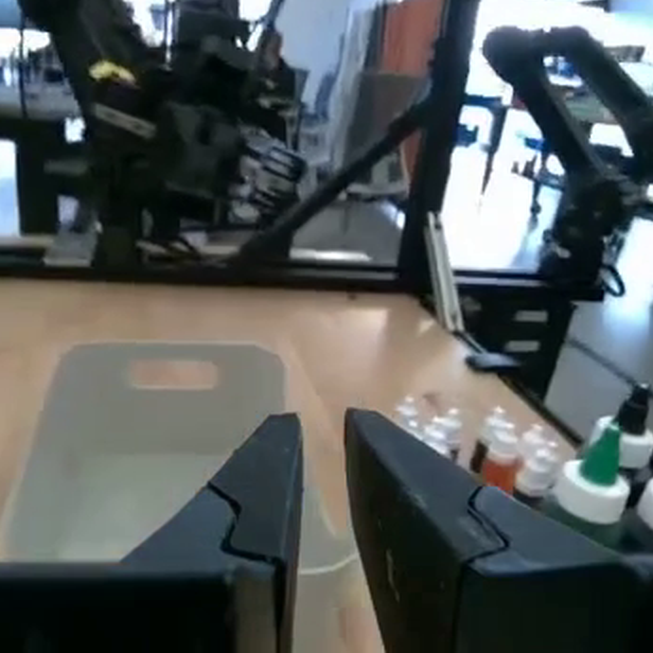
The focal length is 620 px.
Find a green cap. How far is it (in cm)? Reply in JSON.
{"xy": [599, 466], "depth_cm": 25.8}
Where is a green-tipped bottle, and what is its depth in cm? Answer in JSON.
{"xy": [585, 502], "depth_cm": 25.8}
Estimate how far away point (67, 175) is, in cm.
103.7
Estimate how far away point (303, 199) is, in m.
0.718
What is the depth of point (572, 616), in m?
0.042
